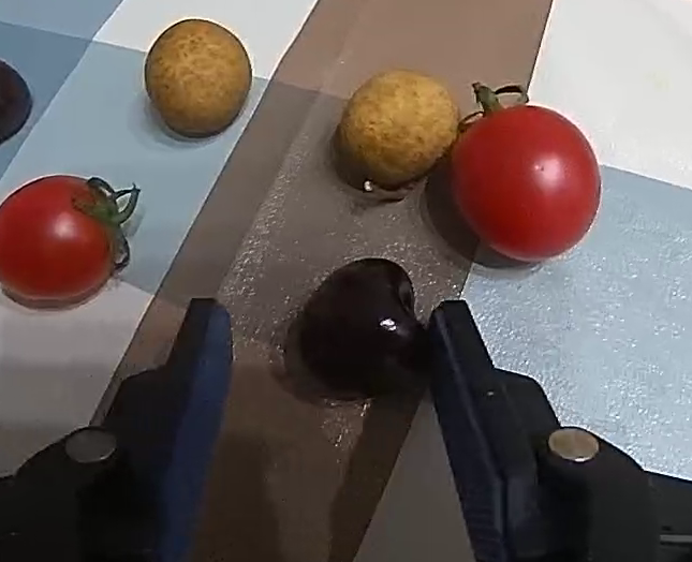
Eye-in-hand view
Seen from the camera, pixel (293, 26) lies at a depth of 18.7 cm.
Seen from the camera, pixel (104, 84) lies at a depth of 19.1 cm.
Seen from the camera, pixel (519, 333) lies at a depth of 14.4 cm.
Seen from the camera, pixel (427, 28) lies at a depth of 17.9 cm.
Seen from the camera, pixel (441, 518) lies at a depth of 13.2 cm.
